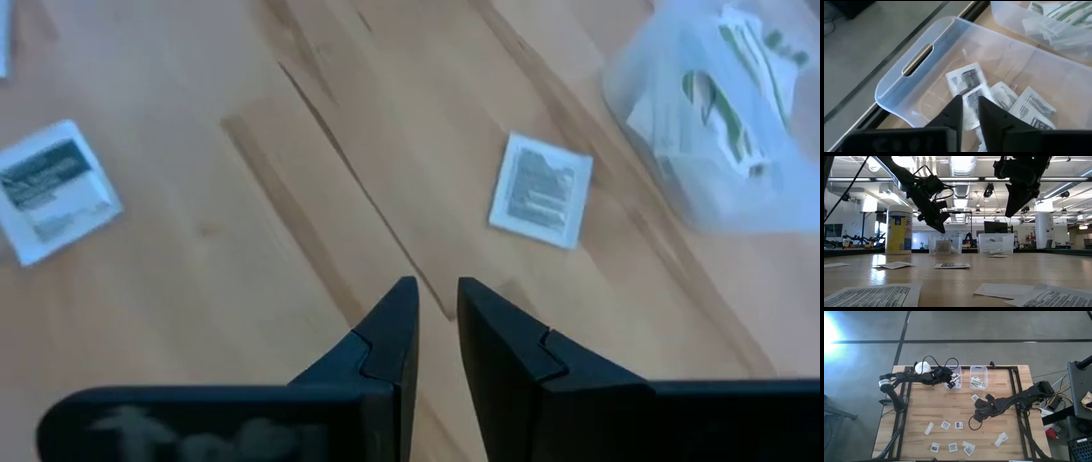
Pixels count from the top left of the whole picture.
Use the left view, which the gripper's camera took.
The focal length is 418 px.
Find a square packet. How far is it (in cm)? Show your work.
Location: (541, 190)
Opposite edges: (498, 179), (585, 203)
Apparent size = sqrt((585 - 498)**2 + (203 - 179)**2) = 90 px
True size ~ 5.2 cm
Depth = focal length * true size / apparent size = 418 * 5.2 / 90 = 24.2 cm
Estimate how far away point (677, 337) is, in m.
0.232
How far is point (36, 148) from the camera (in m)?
0.201
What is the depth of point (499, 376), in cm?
7.7
